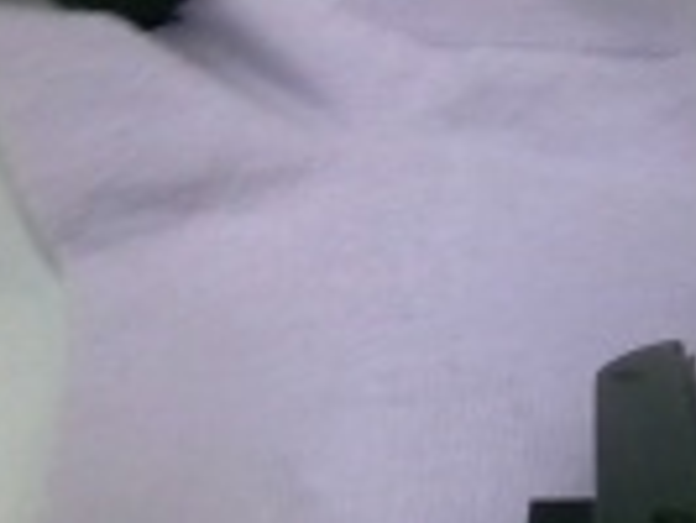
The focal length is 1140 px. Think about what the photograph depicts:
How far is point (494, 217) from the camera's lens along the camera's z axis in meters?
0.13

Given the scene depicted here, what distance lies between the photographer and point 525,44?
0.485 feet

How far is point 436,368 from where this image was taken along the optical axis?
116 mm

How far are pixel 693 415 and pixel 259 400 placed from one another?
0.05 m

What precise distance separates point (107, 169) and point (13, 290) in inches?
0.87

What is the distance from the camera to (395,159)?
14.0 cm

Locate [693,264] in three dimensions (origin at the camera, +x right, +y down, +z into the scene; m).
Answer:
(0.037, 0.000, 0.118)

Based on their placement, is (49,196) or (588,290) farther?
(49,196)

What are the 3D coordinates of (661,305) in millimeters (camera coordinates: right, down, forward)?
(32, 4, 115)

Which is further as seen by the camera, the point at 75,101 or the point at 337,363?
the point at 75,101

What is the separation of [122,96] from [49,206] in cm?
1.6

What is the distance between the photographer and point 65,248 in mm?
145

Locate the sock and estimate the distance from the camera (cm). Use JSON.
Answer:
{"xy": [353, 269], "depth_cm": 12.9}

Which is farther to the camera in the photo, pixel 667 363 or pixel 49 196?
pixel 49 196

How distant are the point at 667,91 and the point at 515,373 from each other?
0.05m

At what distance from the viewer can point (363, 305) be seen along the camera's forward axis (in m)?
0.12

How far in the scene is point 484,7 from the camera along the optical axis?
0.505 feet

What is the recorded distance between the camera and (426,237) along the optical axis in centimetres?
12.9
